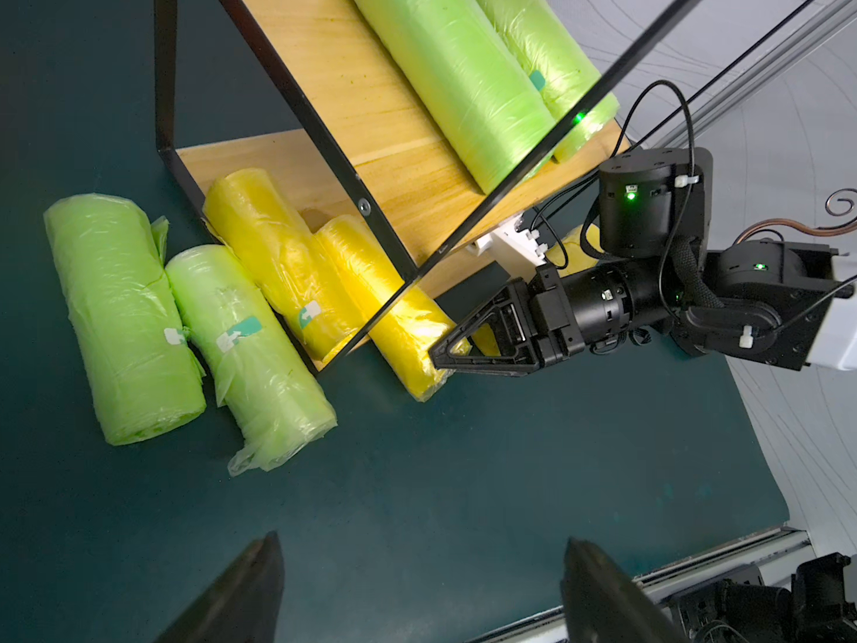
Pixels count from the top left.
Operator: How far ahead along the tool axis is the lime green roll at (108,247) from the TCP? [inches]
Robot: Estimated 6.3 in.
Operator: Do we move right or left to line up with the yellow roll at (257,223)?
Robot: For the yellow roll at (257,223), it's left.
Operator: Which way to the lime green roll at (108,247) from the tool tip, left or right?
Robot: Looks like left.
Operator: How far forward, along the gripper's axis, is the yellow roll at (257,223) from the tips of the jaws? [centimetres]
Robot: 20.9 cm from the fingertips.
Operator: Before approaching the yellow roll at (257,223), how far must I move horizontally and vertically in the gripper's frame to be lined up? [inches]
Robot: Aligning the claw with the yellow roll at (257,223) in the gripper's frame takes 4.5 in left and 1.3 in up.
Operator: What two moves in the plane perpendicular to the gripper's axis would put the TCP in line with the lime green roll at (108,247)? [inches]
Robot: The gripper should go 7.1 in left and 1.2 in up.
